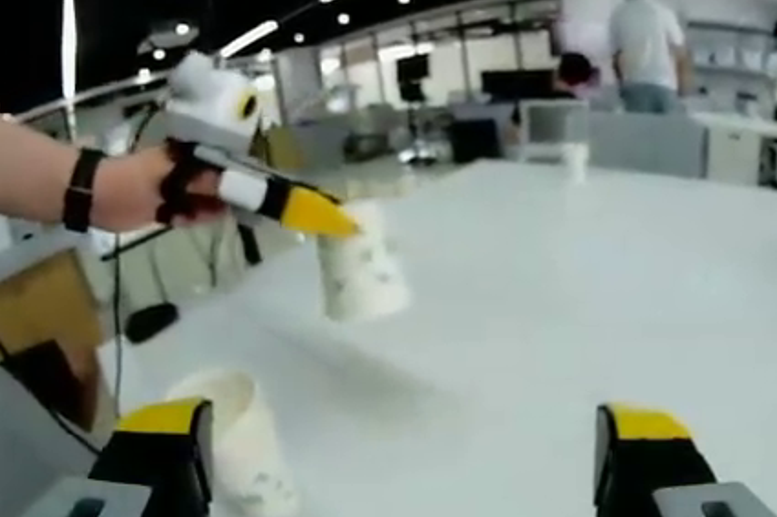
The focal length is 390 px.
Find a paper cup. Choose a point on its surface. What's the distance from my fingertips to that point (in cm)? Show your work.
Where the fingertips would meet: pixel (432, 394), depth ≈ 12.8 cm
Paper cup: pixel (362, 274), depth ≈ 28.0 cm
Ahead = object depth - fingertip depth = 28.0 - 12.8 = 15.2 cm
Right of the fingertips ≈ -3.8 cm
Down from the fingertips ≈ -2.7 cm
Total distance = √(ahead² + right² + down²) = √(15.2² + (-3.8)² + (-2.7)²) = 15.9 cm
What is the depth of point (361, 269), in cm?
27.9
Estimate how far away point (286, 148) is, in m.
4.84
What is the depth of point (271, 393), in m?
0.36
